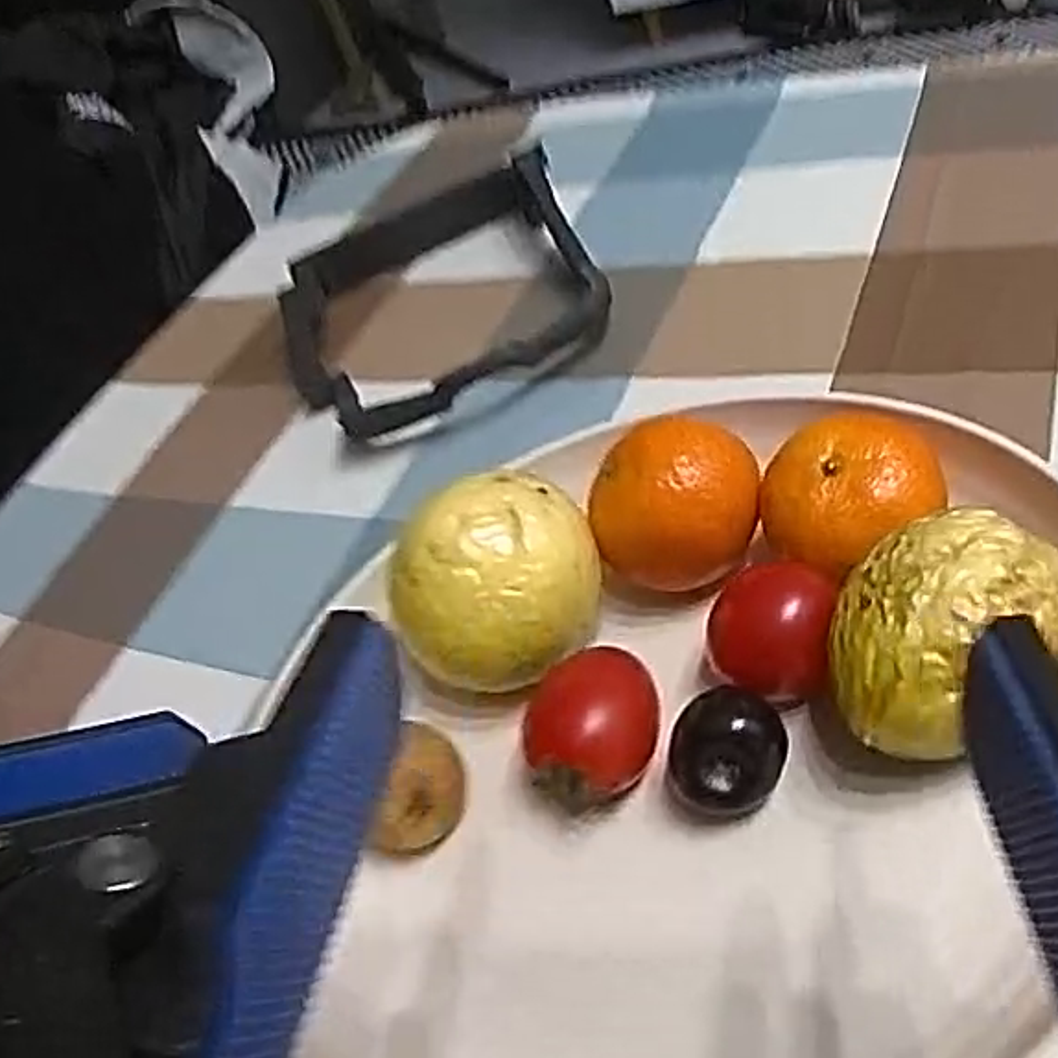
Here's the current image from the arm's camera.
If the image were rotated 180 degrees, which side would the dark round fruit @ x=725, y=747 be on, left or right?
Left

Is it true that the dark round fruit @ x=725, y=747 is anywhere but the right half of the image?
No

